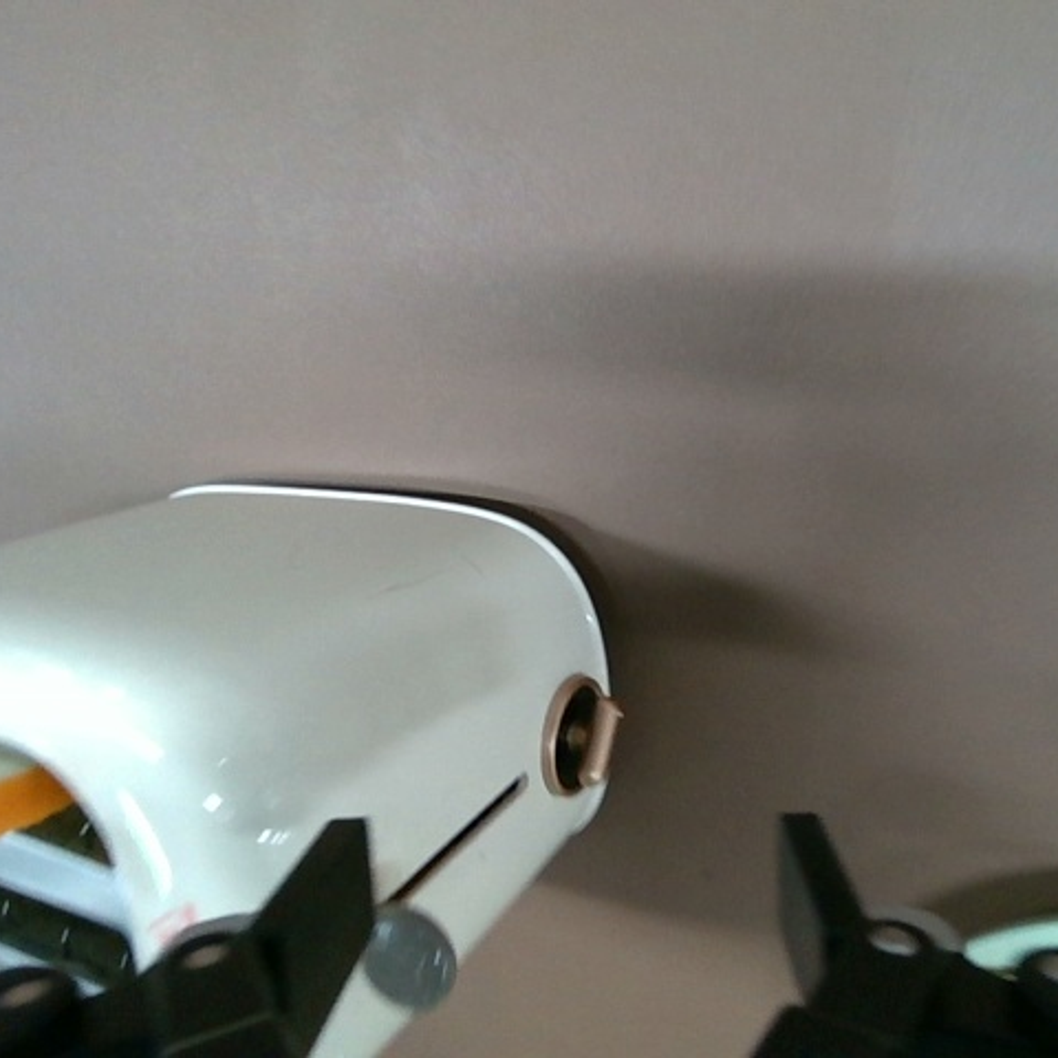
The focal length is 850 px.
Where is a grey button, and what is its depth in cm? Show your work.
Pixel: (408, 964)
Endpoints: (396, 1006), (426, 916)
Size in the image = √((426 - 396)² + (1006 - 916)²) = 95 px
Actual size ≈ 2.1 cm
Distance from the camera = focal length · actual size / size in the image = 850 · 2.1 / 95 = 18.8 cm
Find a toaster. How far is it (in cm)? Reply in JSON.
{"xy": [298, 664], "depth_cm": 20.6}
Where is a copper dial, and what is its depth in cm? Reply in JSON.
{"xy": [585, 735], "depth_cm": 28.2}
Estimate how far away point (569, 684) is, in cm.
27.9
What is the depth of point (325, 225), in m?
0.323
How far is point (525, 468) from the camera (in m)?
0.313
